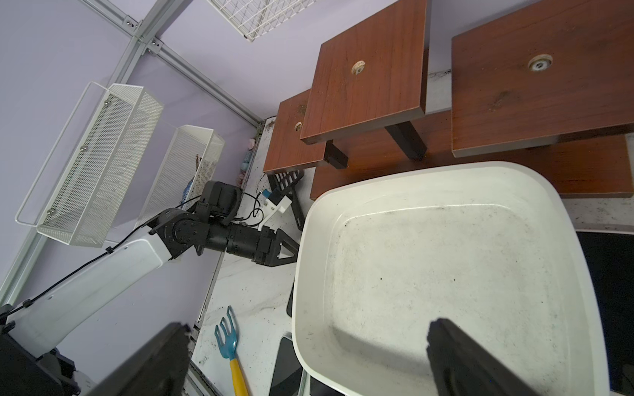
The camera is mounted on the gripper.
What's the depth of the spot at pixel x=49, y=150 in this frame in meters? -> ~0.525 m
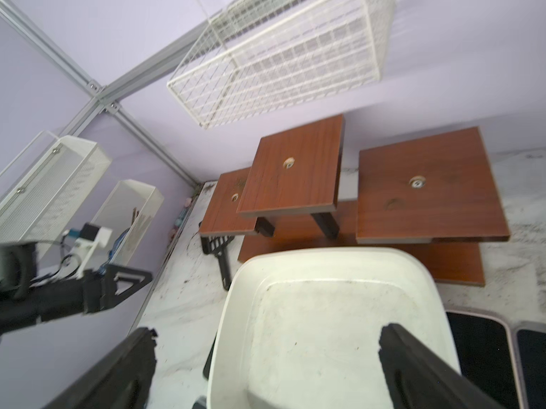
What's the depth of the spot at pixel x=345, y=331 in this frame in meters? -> ~0.422 m
